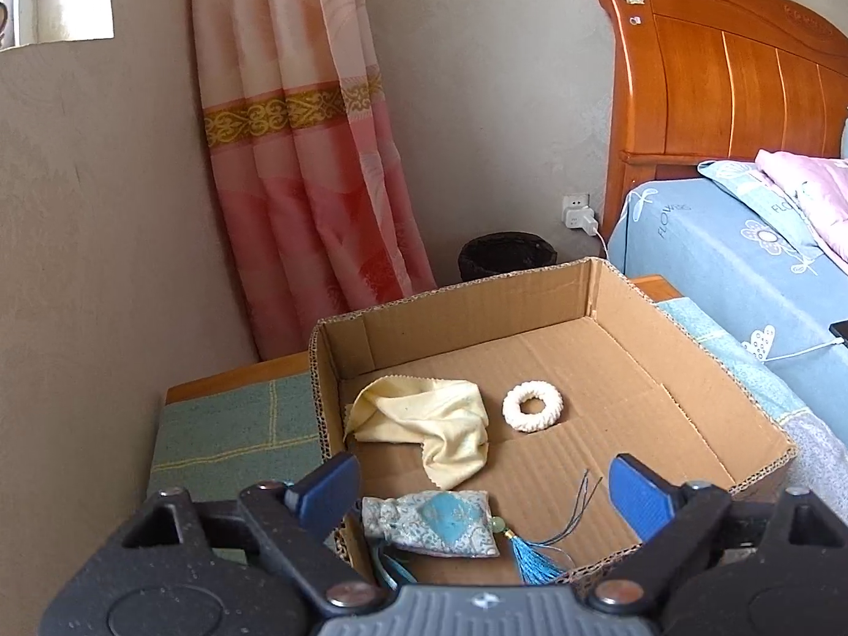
### need width of the white scrunchie at (536, 389)
Reply in plain English.
My estimate is 4.3 cm.

### Estimate the true distance between the yellow cloth at (437, 414) and the white scrunchie at (536, 389). Reply in plain English.
8.1 cm or so.

